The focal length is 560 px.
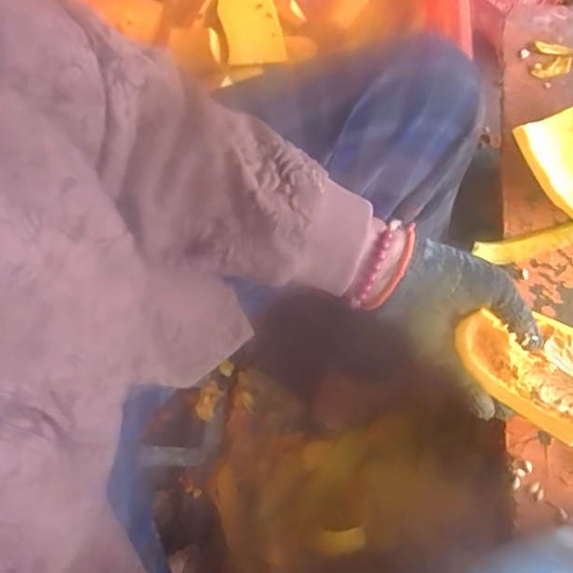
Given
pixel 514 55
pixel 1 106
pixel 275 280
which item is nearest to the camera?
pixel 1 106

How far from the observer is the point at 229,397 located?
2.620 ft

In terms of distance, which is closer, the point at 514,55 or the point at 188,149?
the point at 188,149

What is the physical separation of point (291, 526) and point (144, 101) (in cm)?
54.8

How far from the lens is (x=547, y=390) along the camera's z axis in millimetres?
411

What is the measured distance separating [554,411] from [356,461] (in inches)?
14.63

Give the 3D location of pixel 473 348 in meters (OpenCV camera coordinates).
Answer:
(0.143, 0.047, 0.411)

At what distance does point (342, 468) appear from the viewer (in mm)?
734

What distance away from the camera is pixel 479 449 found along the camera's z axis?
2.245ft

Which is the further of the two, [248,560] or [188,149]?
[248,560]

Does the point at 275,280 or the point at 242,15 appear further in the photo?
the point at 242,15

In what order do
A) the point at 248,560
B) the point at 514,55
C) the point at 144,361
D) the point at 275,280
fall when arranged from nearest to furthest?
1. the point at 144,361
2. the point at 275,280
3. the point at 514,55
4. the point at 248,560

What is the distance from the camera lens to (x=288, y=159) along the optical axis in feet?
1.22

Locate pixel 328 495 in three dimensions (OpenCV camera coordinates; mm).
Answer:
(56, 262, 717)

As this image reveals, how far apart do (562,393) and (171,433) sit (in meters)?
0.52

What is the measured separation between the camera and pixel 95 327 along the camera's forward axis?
28.6 centimetres

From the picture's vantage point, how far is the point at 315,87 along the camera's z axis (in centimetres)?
40.5

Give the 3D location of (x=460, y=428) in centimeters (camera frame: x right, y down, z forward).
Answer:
(22.7, 18.3, 70.7)

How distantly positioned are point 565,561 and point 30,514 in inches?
12.07

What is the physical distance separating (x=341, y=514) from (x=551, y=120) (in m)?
0.52

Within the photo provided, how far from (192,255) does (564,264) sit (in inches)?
13.32

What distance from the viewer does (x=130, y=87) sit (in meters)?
0.33

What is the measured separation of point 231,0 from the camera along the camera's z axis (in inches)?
27.60
